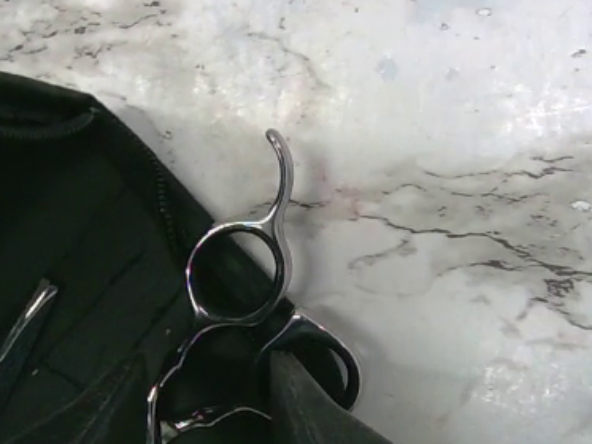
Along the viewing direction, how far away is point (494, 443)? It's roughly 15 centimeters from the lens.
Along the viewing direction, how far away is point (261, 5)? It's roughly 15 centimeters from the lens.
Along the viewing direction, how far away is point (318, 107)? It's roughly 15 centimeters from the lens.
Along the viewing direction, how far away is point (524, 7)? It's roughly 14 centimeters from the lens.
Along the viewing direction, how far away is point (73, 271)? It's roughly 16 centimeters from the lens.
Along the viewing direction, how far away is point (488, 386)? It's roughly 15 centimeters from the lens.
Range to point (123, 235)? Roughly 16 centimeters.
